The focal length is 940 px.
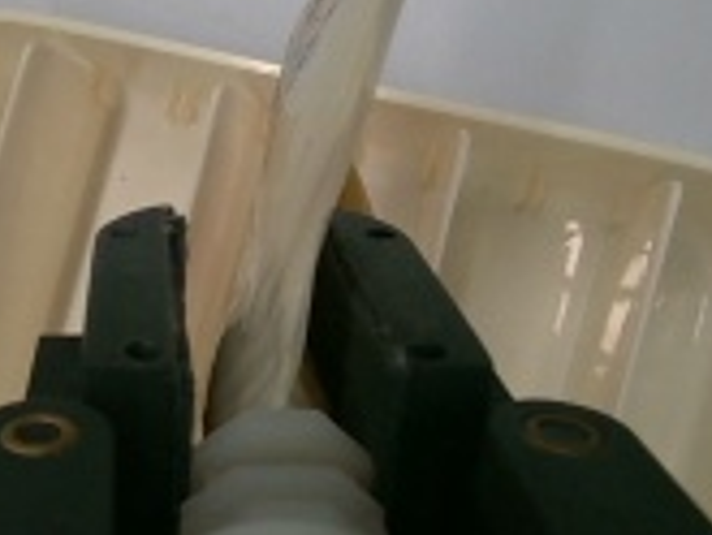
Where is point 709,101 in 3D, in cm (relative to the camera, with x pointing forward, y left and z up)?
(27.7, -9.2, 4.5)

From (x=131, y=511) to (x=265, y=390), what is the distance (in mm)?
21

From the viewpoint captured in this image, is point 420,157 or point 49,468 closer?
point 49,468

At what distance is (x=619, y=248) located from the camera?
26.8 cm

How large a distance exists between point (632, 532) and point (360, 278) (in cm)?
3.7

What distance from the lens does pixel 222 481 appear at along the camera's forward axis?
0.260ft

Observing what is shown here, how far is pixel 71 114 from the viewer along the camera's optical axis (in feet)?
0.815

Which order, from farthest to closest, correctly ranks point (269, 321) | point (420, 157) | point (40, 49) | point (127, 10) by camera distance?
point (127, 10) → point (420, 157) → point (40, 49) → point (269, 321)

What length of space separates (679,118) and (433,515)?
0.711ft

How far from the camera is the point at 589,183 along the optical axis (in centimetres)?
25.0

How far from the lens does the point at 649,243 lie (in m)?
0.245

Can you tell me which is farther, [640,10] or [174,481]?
[640,10]

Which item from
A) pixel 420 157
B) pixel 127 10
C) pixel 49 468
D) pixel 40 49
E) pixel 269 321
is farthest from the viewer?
pixel 127 10

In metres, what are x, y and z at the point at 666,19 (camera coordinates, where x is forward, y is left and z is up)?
(0.278, -0.082, 0.068)

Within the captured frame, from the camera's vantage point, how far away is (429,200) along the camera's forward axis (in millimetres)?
257

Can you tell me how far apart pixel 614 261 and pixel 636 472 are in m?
0.200

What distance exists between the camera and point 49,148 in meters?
0.242

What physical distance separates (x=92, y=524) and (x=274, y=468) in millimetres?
22

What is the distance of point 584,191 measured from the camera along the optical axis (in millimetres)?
258

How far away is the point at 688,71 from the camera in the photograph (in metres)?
0.278

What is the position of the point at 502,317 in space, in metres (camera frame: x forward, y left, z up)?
(0.271, -0.038, -0.013)

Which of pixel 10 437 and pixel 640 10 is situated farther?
pixel 640 10
